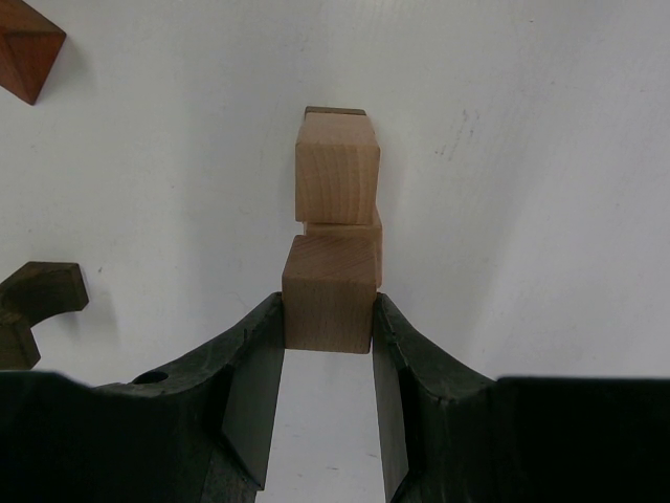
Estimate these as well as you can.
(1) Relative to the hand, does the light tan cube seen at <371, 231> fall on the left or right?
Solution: right
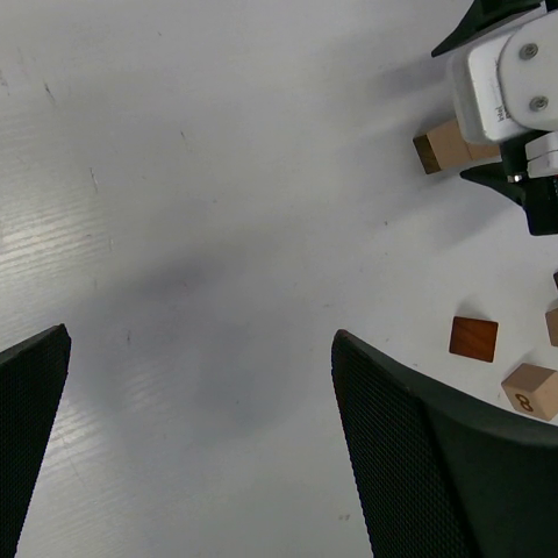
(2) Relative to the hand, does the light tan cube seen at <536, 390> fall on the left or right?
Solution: right
